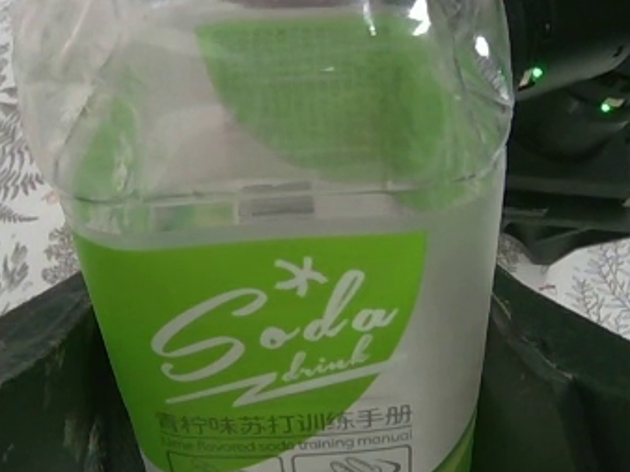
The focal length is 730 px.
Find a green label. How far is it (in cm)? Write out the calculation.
Location: (248, 340)
Edge pixels: (110, 355), (395, 352)
Span in the image = √((395 − 110)² + (355 − 352)²) = 285 px
Real span ≈ 3.5 cm
Distance from the camera = focal length × real span ÷ span in the image = 730 × 3.5 ÷ 285 = 9.0 cm
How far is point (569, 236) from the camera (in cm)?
36.2
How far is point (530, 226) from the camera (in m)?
0.35
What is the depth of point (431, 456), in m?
0.10
